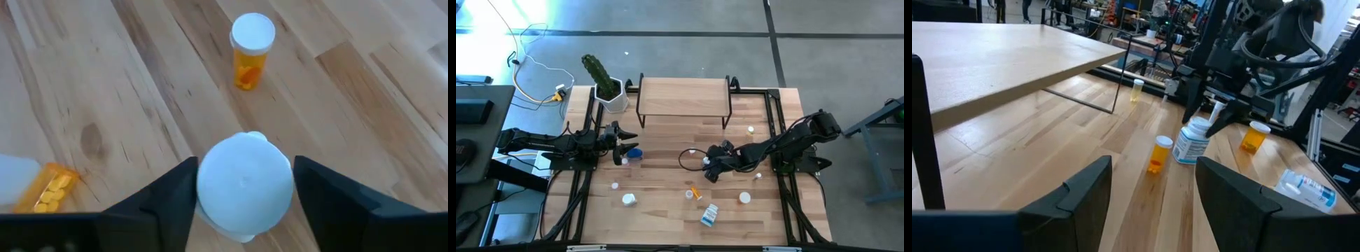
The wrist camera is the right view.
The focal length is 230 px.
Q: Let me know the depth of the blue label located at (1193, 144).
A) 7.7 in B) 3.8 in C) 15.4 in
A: C
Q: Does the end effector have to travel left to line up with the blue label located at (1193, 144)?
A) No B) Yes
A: A
